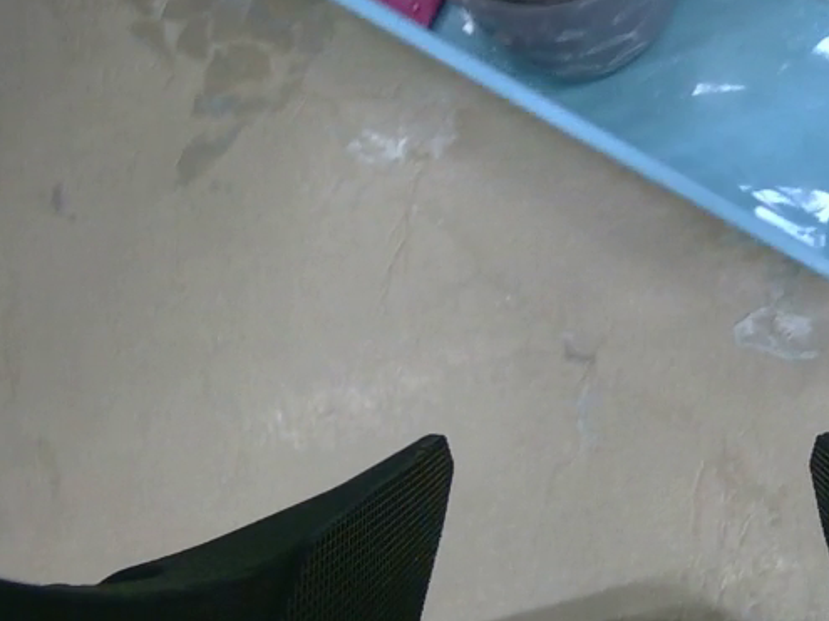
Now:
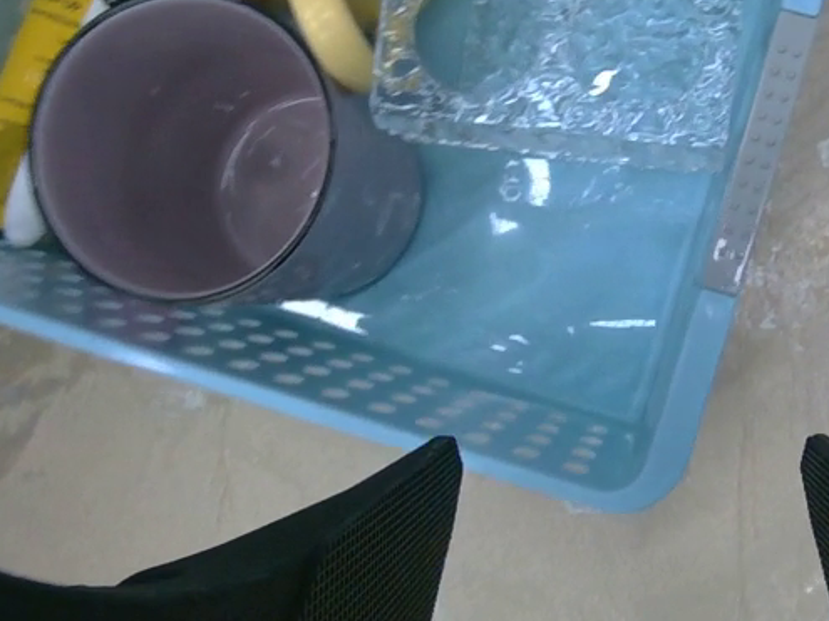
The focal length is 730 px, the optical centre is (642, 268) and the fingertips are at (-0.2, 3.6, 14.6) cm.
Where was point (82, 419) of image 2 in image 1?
[281, 143]
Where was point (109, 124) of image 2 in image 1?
out of view
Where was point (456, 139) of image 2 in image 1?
out of view
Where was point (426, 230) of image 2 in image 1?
[661, 42]
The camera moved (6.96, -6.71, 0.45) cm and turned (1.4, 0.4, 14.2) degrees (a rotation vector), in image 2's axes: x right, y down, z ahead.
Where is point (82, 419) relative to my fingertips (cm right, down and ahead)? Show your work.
Same point in image 1: (281, 143)
Lens distortion: small
Corrected for the turn = (281, 143) rotated by (-1.4, -0.4, -14.2) degrees = (258, 254)
Parallax in x = 258 - 82 = 176 px
Pixels from centre = 258 - 642 = -384 px
Depth = (focal length * move right - pixels from centre * move ahead) / parallax = (730 * 6.96 - (-384) * 0.45) / 176 = (5080.8 - (-172.8)) / 176 = 5253.6 / 176 = 29.9 cm
Right of the camera: about -23.3 cm
Down from the camera: about 6.3 cm
Offset = (right, down, depth) - fingertips = (-23.3, 6.3, 29.9) - (-0.2, 3.6, 14.6) = (-23.1, 2.7, 15.3) cm
Between the fingers? no
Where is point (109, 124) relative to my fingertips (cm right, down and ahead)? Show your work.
Same point in image 1: out of view, so can't triangulate
Depth: about 21.4 cm
Right of the camera: about -15.9 cm
Down from the camera: about -4.3 cm
Offset = (right, down, depth) - fingertips = (-15.9, -4.3, 21.4) - (-0.2, 3.6, 14.6) = (-15.7, -7.9, 6.8) cm
Between the fingers? no
